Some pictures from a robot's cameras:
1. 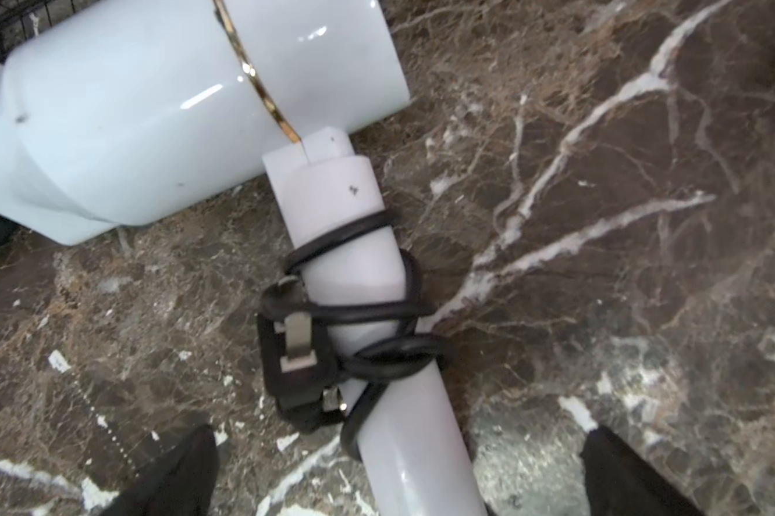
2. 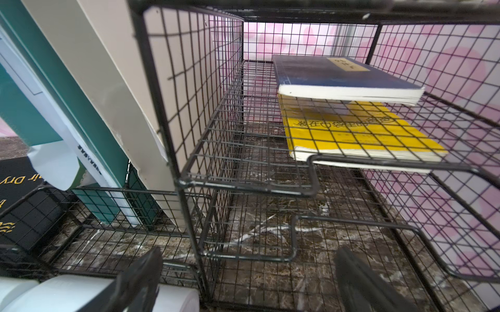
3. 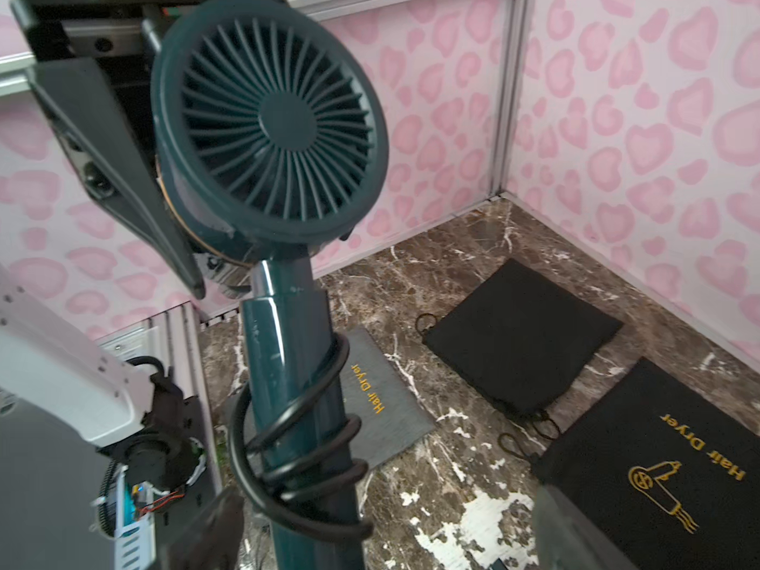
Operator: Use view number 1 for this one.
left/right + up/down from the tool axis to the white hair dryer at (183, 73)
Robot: 6.1 centimetres to the left, 7.4 centimetres up.
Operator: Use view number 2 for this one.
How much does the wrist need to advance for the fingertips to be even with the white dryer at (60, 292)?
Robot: 0.5 centimetres.
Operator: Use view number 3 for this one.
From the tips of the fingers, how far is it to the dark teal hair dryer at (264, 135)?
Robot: 10.0 centimetres.
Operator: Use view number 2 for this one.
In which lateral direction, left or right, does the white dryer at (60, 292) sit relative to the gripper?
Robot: Left.
